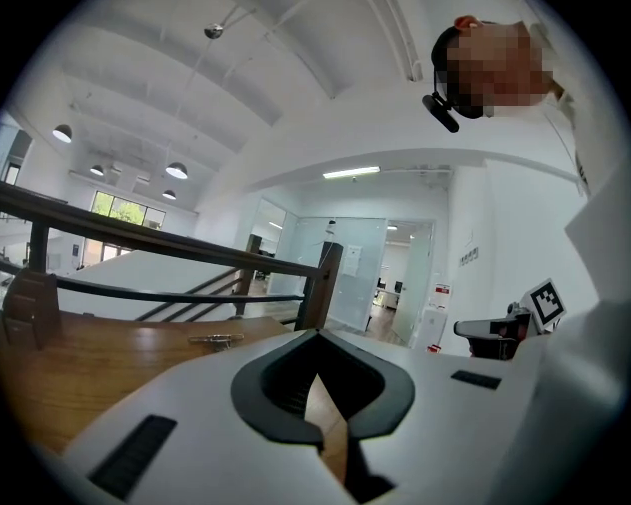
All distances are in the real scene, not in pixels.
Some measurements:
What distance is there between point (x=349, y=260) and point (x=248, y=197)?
Close to 2.58 m.
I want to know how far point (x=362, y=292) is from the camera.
The depth is 3.00 m.
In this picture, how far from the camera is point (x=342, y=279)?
Point (x=342, y=279) sits about 3.28 m away.
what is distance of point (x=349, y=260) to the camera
It's about 3.27 m away.
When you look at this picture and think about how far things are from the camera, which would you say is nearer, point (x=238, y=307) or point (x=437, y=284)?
Point (x=437, y=284) is nearer the lens.
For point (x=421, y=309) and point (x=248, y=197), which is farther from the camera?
It's point (x=248, y=197).
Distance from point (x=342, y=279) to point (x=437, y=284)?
That's roughly 1.95 m.
